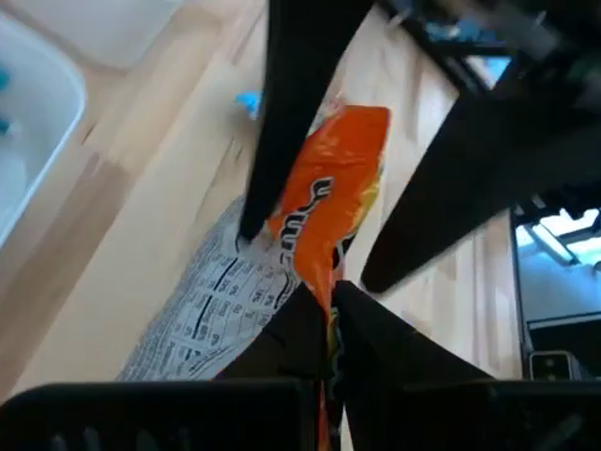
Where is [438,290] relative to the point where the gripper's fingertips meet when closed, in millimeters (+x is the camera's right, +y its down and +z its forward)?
(144, 51, 337)

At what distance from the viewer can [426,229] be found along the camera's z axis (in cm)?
11.8

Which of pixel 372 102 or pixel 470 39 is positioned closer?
pixel 372 102

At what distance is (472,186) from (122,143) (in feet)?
0.732

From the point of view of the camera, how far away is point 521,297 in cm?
57.7

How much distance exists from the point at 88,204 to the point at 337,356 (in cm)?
19.7

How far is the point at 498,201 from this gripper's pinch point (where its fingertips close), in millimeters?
54

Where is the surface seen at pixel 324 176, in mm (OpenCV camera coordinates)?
(6, -13, 104)

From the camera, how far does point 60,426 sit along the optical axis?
1.38 inches

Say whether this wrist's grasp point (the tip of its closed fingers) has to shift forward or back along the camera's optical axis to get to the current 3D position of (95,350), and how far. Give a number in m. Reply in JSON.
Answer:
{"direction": "forward", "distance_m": 0.098}

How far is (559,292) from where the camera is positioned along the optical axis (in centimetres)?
280.4

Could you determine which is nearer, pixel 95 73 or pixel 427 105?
pixel 95 73

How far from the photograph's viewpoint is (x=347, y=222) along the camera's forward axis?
0.098 m

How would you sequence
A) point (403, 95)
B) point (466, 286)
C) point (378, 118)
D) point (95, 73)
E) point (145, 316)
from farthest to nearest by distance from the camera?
point (403, 95) → point (466, 286) → point (95, 73) → point (145, 316) → point (378, 118)

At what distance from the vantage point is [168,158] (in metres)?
0.279

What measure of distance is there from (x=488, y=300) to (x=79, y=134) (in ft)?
1.584

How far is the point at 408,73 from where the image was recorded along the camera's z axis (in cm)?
58.8

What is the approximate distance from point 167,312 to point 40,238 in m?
0.079

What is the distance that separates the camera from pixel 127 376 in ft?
0.702

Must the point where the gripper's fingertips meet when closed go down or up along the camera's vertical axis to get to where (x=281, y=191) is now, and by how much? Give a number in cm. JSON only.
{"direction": "up", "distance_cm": 2.9}

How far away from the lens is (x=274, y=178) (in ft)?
0.348

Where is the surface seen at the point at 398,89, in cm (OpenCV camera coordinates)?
(13.2, -18.3, 55.0)

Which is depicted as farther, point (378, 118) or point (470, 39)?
point (470, 39)

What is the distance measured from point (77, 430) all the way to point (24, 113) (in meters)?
0.199

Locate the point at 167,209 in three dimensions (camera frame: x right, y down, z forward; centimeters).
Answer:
(-8.8, -1.0, 26.4)

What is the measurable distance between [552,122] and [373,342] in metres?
0.077

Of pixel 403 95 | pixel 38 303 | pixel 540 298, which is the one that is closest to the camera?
pixel 38 303
